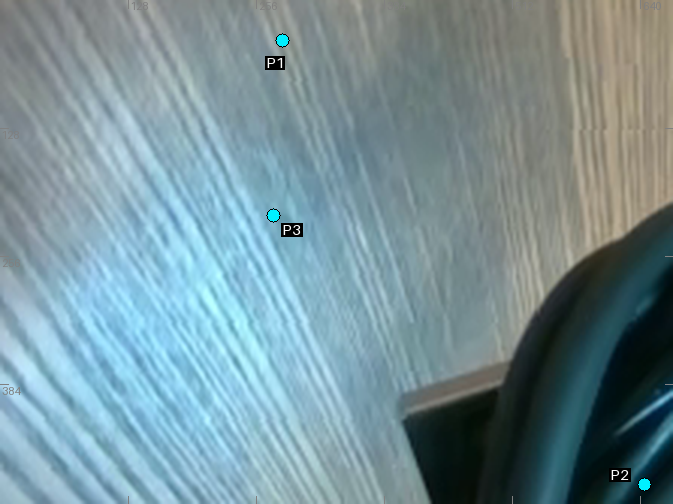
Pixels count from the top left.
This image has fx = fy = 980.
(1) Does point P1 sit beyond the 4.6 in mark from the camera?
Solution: Yes.
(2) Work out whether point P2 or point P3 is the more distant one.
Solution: Point P3.
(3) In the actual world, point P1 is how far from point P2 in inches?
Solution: ~5.0 in
